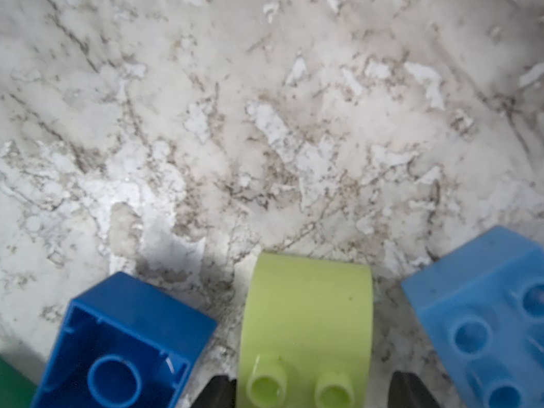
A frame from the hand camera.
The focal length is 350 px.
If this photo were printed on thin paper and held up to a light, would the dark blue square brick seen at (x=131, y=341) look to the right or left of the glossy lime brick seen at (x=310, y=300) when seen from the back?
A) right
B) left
A
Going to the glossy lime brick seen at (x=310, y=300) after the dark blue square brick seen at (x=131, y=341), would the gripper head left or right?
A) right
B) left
A
